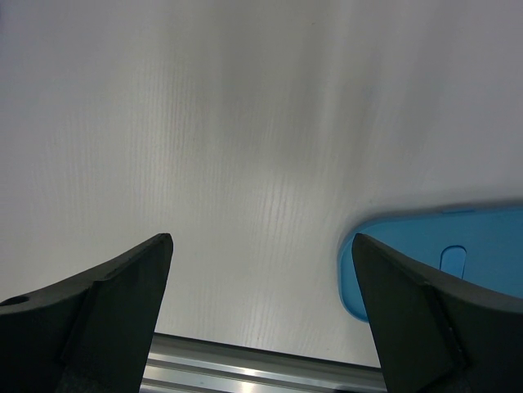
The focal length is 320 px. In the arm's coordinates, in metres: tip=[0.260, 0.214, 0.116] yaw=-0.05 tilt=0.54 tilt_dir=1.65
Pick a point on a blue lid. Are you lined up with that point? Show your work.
Blue lid: at (472, 245)
Going straight down, the gripper lands at: (273, 179)
Gap right in the image ≈ 0.161 m
Gap up in the image ≈ -0.051 m
Image right, in the arm's axes = (cos(yaw), sin(yaw)) = (cos(-0.05), sin(-0.05)) = (0.999, -0.050)
Image up, in the arm's axes = (-sin(yaw), cos(yaw)) = (0.050, 0.999)
Move = gap right × image right + gap up × image up = 0.161 × (0.999, -0.050) + (-0.051) × (0.050, 0.999) = (0.158, -0.059) m
Goal = tip + move = (0.260, 0.214) + (0.158, -0.059) = (0.418, 0.155) m
Distance to move = √(0.158² + (-0.059)²) = 0.169 m
Lined up (within 0.02 m)? 0.169 ≥ 0.02, so no
